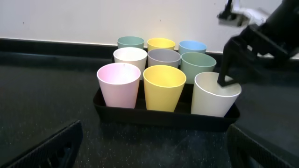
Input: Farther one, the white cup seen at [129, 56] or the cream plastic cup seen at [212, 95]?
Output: the white cup
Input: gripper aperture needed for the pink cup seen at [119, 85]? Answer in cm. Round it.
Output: 7 cm
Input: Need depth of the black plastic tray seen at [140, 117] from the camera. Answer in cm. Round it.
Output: 27 cm
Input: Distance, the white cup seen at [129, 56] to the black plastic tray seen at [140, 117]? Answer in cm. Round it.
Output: 16 cm
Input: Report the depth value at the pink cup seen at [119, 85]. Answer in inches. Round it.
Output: 9 in
